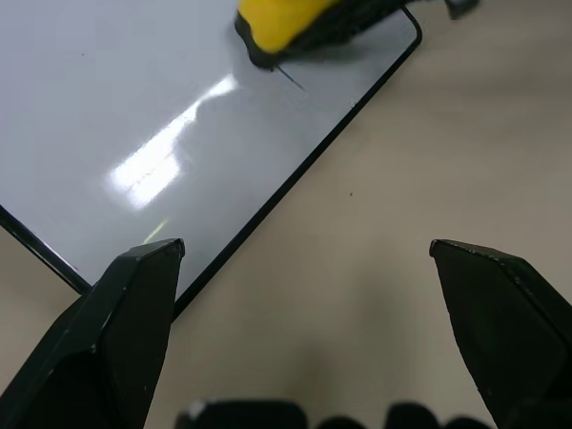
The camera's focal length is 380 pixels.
In camera coordinates, the thin short stroke near x=294, y=77 has a depth of 196 millimeters.
Along the camera's viewing axis, the eraser near x=284, y=17 is 178 millimeters out.
The camera's distance to the point at x=168, y=19 comes out to 172 millimeters.
Of the point at x=219, y=74 and the point at x=389, y=51, the one in front from the camera's view is the point at x=219, y=74.
Looking through the camera, the point at x=203, y=213 is about 159 millimeters away.
